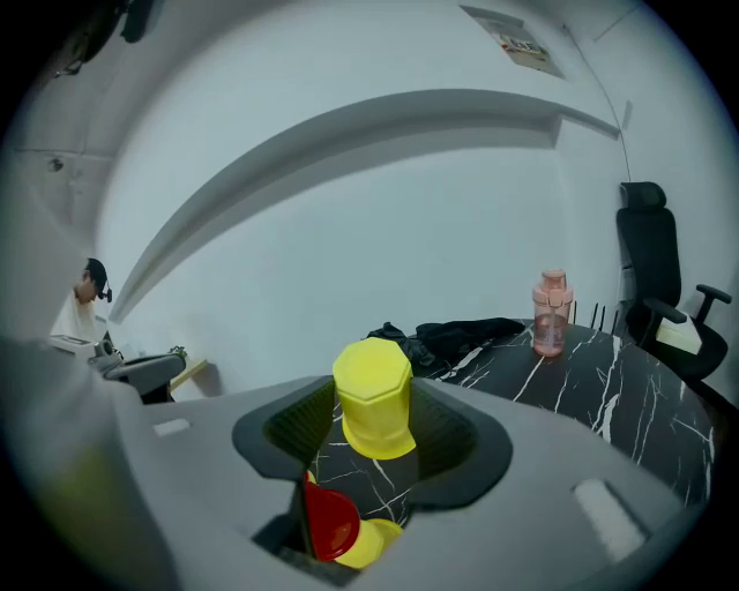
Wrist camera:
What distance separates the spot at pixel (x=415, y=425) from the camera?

9.0 cm

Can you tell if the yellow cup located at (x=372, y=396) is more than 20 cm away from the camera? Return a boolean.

false

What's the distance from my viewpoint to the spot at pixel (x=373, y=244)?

61.6 cm

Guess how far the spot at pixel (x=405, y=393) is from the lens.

10.0 cm

